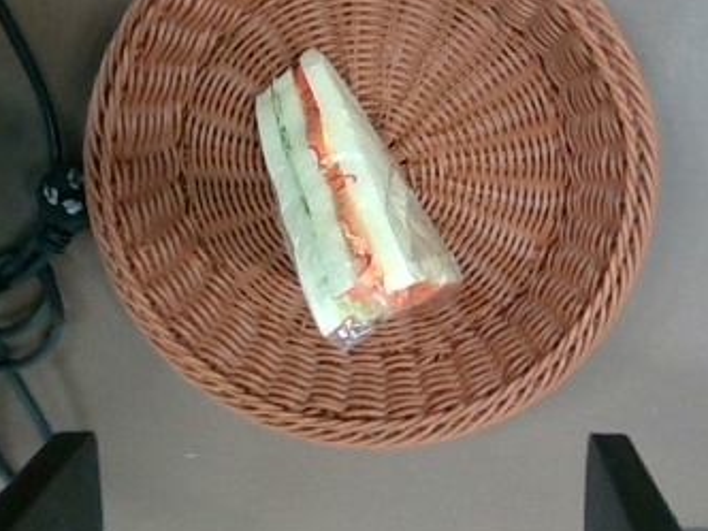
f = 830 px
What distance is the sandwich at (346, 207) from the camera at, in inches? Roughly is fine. 15
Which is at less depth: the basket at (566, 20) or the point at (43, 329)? basket at (566, 20)
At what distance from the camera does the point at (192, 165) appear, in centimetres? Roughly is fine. 47
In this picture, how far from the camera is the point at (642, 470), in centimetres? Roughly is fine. 13
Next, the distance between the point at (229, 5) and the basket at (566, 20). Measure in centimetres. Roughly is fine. 18
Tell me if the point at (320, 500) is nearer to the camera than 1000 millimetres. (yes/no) yes
